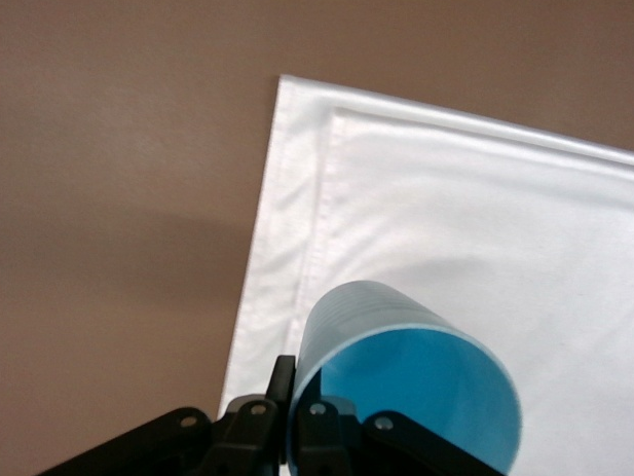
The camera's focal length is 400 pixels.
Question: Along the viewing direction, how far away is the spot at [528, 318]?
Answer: 34.6 cm

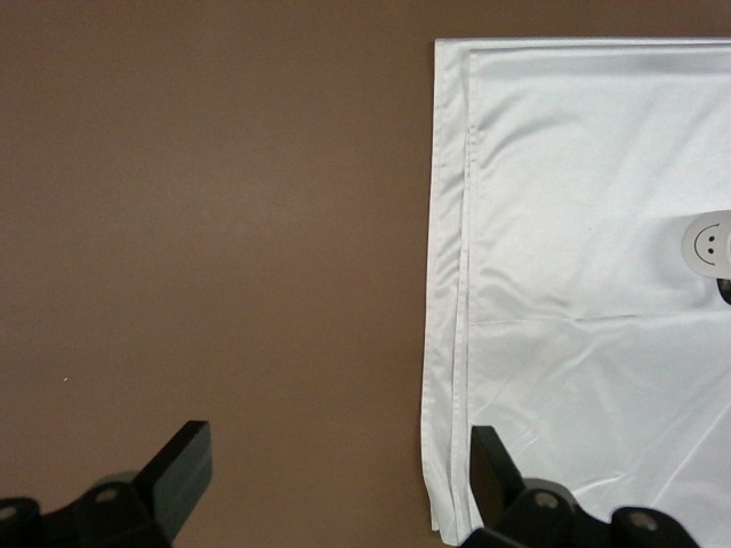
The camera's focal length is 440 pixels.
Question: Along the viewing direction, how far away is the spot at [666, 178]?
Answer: 57.9 cm

